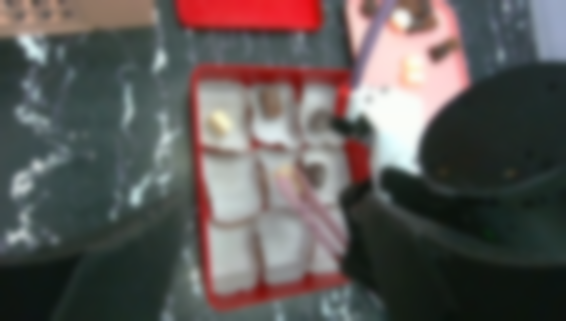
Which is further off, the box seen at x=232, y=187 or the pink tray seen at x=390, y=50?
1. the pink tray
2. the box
1
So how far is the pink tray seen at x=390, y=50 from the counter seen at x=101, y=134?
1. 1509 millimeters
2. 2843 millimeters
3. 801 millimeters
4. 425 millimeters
4
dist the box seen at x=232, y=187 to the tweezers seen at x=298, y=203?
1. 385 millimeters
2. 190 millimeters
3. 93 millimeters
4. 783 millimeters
3
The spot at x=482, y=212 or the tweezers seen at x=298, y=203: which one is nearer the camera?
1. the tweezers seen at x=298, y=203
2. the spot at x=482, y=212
2
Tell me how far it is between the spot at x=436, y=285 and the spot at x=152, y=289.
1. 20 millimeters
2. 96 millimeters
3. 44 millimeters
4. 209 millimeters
2
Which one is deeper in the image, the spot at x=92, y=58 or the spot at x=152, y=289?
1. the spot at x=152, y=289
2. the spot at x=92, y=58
2
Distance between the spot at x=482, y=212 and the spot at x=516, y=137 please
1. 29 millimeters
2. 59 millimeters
1
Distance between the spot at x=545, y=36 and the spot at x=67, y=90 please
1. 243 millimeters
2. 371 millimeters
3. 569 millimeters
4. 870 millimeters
4
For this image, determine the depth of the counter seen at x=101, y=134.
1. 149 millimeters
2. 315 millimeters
2
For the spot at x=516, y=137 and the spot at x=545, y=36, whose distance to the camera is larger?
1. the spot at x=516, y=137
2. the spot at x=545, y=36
2
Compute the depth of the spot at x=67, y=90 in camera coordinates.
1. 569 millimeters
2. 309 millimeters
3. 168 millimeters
2
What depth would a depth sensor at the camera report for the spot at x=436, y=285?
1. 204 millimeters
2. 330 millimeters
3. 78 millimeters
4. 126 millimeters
3
